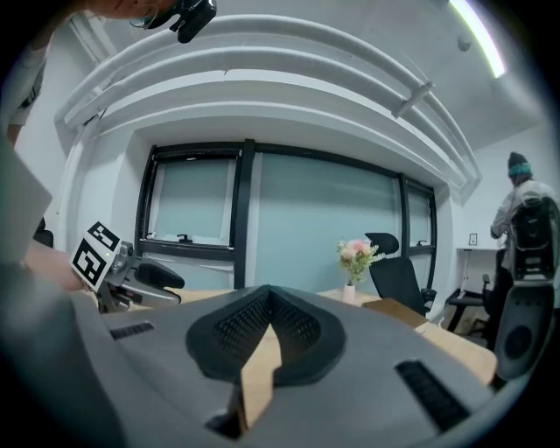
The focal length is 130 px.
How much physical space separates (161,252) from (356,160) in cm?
188.8

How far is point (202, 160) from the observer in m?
0.976

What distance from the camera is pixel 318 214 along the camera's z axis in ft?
3.454

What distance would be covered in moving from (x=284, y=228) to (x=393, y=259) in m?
0.832

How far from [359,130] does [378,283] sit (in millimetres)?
1050

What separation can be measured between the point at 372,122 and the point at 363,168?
44.2cm

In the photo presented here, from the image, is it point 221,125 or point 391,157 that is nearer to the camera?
point 221,125

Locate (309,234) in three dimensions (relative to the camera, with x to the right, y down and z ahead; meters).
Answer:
(0.270, 0.095, 1.033)

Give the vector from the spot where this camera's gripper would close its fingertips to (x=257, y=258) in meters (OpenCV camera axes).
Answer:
(-0.127, 0.216, 0.873)

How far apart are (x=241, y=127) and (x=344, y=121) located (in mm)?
759

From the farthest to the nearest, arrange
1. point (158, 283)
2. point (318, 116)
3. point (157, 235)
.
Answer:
point (157, 235), point (318, 116), point (158, 283)

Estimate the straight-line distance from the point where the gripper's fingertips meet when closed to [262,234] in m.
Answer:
0.894

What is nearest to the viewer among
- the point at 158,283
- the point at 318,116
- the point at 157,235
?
the point at 158,283

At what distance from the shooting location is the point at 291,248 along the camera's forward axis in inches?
39.78

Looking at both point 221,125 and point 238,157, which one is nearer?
point 221,125

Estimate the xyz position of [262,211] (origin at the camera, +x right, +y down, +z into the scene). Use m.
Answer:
(-0.102, -0.090, 1.006)

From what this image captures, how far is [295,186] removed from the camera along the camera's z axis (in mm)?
1047

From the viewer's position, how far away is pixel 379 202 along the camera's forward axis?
1140mm

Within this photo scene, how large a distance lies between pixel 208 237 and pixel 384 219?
1.654 metres

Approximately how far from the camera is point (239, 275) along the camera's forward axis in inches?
33.90

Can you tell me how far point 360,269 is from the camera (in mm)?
443

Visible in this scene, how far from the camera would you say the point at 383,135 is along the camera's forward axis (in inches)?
33.04

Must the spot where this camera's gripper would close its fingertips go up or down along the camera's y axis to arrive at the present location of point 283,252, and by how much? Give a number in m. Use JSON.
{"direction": "down", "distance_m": 0.173}

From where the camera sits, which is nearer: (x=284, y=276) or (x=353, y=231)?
(x=284, y=276)

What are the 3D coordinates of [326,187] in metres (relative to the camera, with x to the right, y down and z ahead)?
(0.444, -0.306, 1.078)

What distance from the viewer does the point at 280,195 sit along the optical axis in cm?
102.9

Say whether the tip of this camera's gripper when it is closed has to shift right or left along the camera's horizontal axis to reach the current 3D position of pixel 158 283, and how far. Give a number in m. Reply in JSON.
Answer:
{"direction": "left", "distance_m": 0.214}
